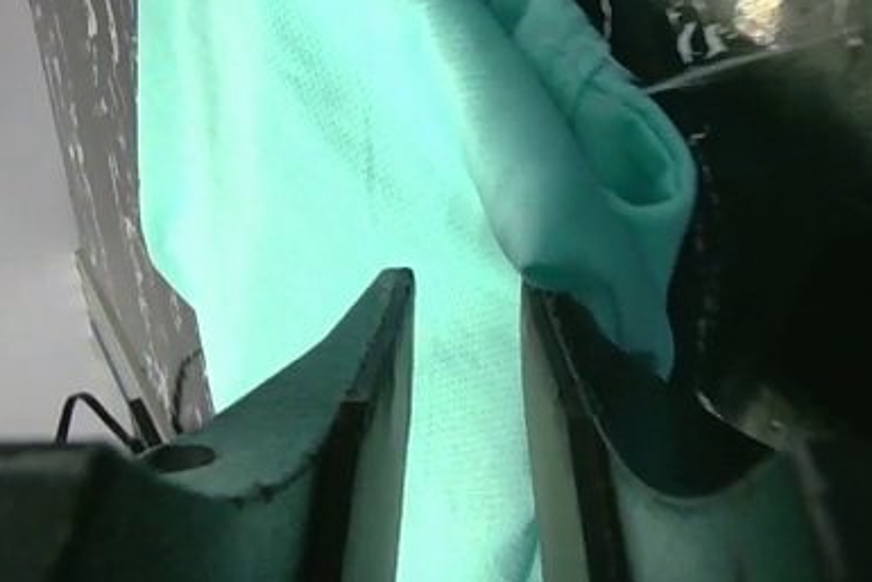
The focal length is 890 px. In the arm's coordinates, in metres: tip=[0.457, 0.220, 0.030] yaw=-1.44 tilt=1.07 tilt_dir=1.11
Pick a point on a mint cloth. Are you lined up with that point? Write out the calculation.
Mint cloth: pixel (358, 109)
Where the gripper would land if lowered vertically: (475, 282)
Gap right in the picture ≈ -0.039 m
Gap up in the picture ≈ 0.021 m
Picture right, in the arm's axes = (cos(yaw), sin(yaw)) = (cos(-1.44), sin(-1.44)) = (0.130, -0.991)
Picture up, in the arm's axes = (-sin(yaw), cos(yaw)) = (0.991, 0.130)
Move = gap right × picture right + gap up × picture up = -0.039 × (0.130, -0.991) + 0.021 × (0.991, 0.130) = (0.016, 0.041) m
New position = tip + move = (0.457, 0.220) + (0.016, 0.041) = (0.473, 0.261) m
Distance to move = √(0.016² + 0.041²) = 0.044 m
Lined up (within 0.02 m)? 0.044 ≥ 0.02, so no
